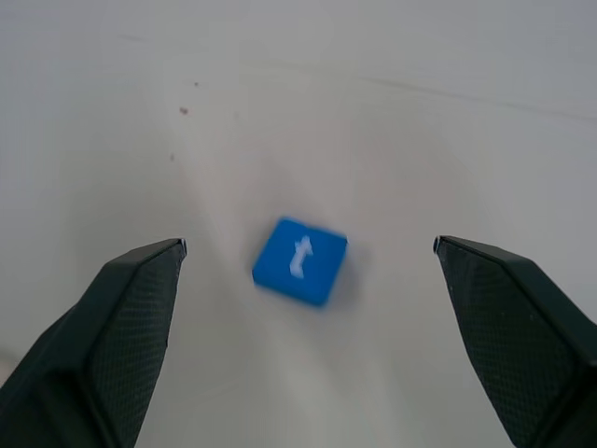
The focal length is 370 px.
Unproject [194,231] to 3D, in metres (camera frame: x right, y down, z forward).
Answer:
(-0.050, 0.004, 0.187)

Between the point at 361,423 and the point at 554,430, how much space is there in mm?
85

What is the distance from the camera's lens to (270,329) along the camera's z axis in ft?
0.515

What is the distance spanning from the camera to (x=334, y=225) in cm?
18.6

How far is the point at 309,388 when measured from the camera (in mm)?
142

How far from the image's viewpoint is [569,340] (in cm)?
5.8

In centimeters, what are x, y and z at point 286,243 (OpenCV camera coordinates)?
(-0.3, 0.9, 16.5)

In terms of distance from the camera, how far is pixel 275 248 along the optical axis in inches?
6.47

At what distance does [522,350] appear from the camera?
0.066 m

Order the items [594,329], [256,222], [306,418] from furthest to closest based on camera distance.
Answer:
[256,222]
[306,418]
[594,329]

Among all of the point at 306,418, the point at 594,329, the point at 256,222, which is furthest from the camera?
the point at 256,222

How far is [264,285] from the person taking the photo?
160 mm

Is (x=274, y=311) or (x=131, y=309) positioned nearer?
(x=131, y=309)

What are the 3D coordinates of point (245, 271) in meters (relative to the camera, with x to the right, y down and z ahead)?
(-0.023, 0.022, 0.174)

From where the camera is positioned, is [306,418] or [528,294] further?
[306,418]

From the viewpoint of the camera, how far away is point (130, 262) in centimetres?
7.5

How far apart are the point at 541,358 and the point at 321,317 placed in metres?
0.104

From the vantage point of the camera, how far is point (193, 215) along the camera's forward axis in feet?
0.633

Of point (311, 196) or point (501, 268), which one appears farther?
point (311, 196)

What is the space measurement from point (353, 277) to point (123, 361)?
11.9 cm

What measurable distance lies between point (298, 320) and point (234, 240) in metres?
0.052

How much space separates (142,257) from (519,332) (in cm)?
7.7
